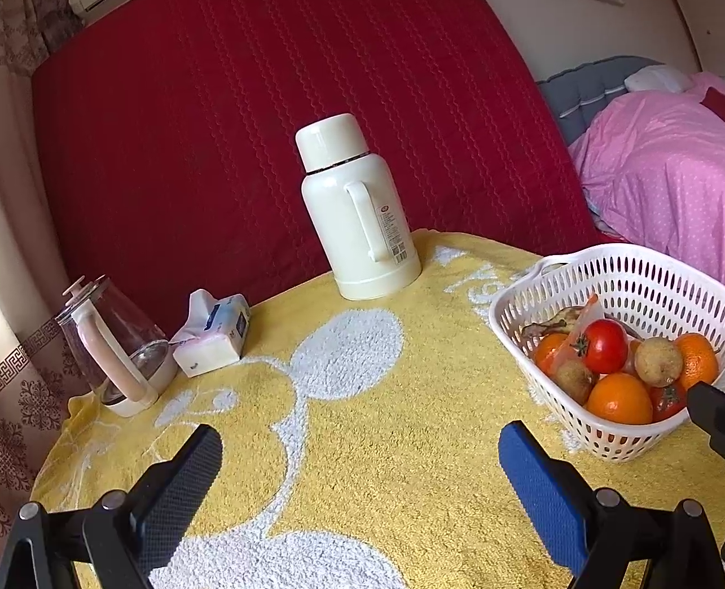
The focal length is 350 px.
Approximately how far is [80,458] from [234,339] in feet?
0.977

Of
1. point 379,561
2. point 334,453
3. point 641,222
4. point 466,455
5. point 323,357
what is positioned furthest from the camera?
point 641,222

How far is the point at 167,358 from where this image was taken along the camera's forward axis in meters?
0.450

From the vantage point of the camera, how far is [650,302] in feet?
0.700

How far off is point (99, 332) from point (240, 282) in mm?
654

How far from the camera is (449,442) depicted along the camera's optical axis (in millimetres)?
223

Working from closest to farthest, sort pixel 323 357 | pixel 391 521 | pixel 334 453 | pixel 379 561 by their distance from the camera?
pixel 379 561 < pixel 391 521 < pixel 334 453 < pixel 323 357

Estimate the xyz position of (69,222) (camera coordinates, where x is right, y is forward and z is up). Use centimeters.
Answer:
(-97.9, 83.9, 27.2)

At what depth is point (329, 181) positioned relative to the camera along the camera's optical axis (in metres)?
0.413

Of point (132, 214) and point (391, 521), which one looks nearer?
point (391, 521)

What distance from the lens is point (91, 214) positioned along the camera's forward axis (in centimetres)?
85.4

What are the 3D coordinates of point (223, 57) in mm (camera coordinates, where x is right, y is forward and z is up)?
(-430, 844, 761)

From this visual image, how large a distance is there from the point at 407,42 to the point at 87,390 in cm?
145.2

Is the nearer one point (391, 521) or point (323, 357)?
point (391, 521)

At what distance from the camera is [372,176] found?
415 millimetres

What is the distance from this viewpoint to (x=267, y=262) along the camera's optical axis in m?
0.974

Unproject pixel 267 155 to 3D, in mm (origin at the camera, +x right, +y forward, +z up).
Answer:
(-272, 922, 404)

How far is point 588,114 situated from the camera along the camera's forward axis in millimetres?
1186

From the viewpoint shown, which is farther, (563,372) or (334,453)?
(334,453)

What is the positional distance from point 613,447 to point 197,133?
1122mm

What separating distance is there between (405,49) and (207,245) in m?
0.879

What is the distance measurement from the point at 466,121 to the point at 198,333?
97.4 centimetres

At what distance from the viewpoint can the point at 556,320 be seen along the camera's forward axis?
0.234 meters
